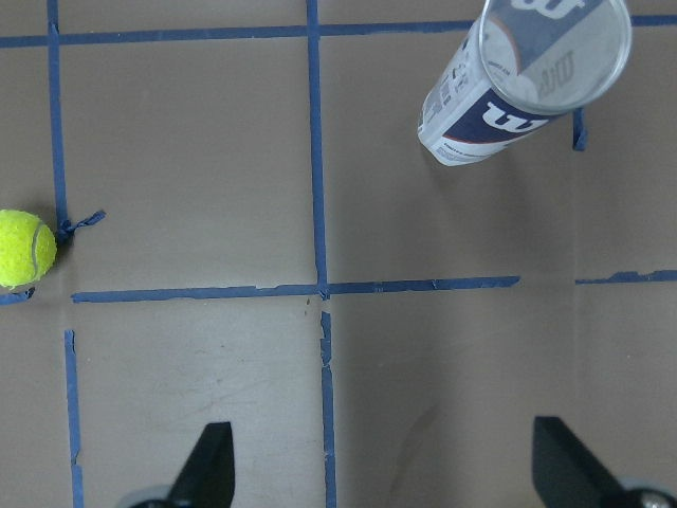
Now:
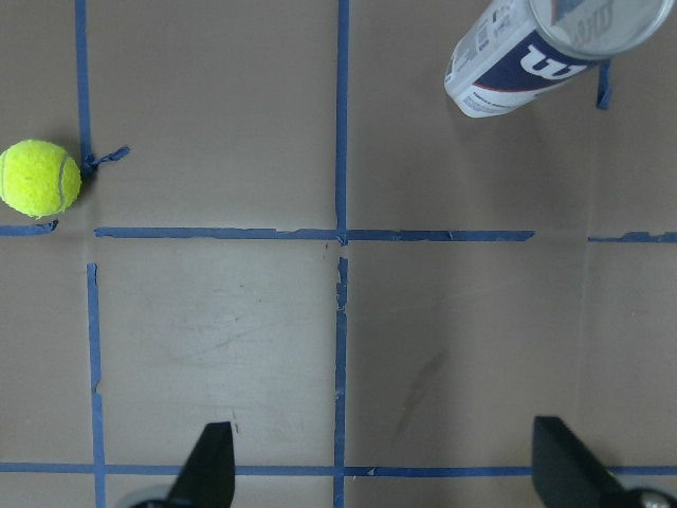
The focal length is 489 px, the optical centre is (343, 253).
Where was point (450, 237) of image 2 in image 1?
[433, 286]
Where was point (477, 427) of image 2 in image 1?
[475, 483]
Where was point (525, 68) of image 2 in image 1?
[488, 122]
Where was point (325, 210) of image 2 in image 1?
[305, 264]
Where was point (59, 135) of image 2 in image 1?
[34, 203]
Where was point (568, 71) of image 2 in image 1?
[530, 125]
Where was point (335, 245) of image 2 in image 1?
[317, 299]
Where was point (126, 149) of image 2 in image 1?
[102, 213]
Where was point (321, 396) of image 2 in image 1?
[309, 458]
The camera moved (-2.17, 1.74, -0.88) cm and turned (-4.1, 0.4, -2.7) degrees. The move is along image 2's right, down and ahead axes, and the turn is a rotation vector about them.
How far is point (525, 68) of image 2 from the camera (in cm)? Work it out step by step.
Same point in image 1: (488, 122)
Lens distortion: small
Corrected for the turn = (488, 122) rotated by (4.1, -0.4, 2.7) degrees = (494, 91)
Disparity in x = 494 − 525 = -31 px
Pixels from centre = 494 − 343 = 151 px
Depth = (focal length × move right − pixels from centre × move ahead) / disparity = (489 × (-2.17) − 151 × (-0.88)) / (-31) = (-1061.13 − (-132.88)) / (-31) = -928.25 / (-31) = 29.9 cm
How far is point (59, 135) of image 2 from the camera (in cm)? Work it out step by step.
Same point in image 1: (34, 203)
Lens distortion: small
Corrected for the turn = (34, 203) rotated by (4.1, -0.4, 2.7) degrees = (29, 152)
Disparity in x = 29 − 59 = -30 px
Pixels from centre = 29 − 343 = -314 px
Depth = (focal length × move right − pixels from centre × move ahead) / disparity = (489 × (-2.17) − (-314) × (-0.88)) / (-30) = (-1061.13 − 276.32) / (-30) = -1337.45 / (-30) = 44.6 cm
